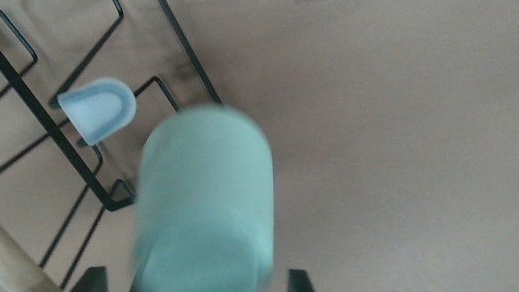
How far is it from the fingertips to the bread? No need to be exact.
I can't find the bread in this picture.
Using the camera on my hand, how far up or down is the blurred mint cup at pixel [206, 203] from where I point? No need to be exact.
3 centimeters up.
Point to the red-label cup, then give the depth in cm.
I can't see the red-label cup here.
